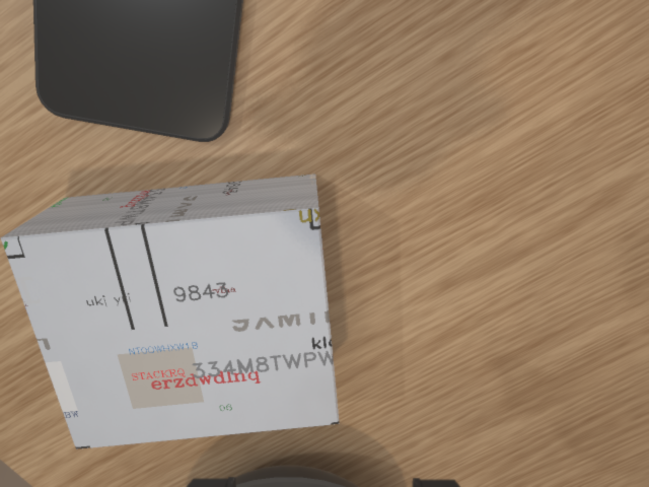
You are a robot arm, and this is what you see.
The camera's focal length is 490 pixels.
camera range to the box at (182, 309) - 18.6 cm
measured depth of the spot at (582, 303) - 25.2 cm
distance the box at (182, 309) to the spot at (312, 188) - 7.0 cm
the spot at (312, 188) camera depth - 19.9 cm
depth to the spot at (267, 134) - 21.4 cm
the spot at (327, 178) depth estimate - 22.2 cm
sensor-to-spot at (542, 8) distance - 20.0 cm
